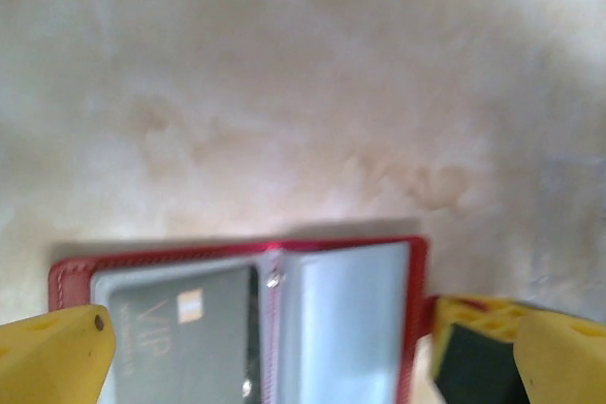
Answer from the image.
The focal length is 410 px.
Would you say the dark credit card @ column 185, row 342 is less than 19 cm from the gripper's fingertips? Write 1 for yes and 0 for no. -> 1
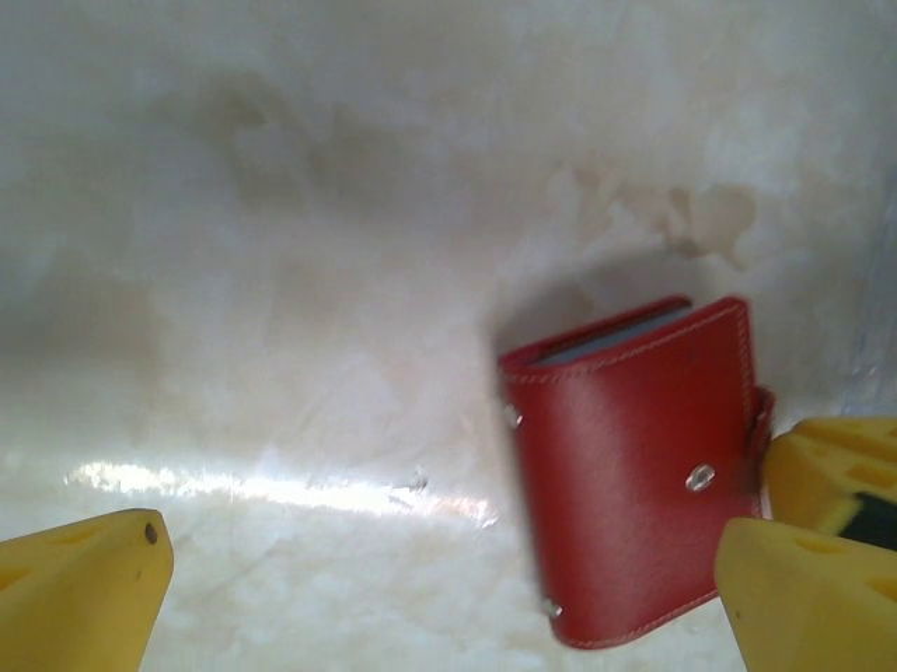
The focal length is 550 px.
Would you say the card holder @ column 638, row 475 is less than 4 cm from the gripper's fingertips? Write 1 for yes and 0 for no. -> 0
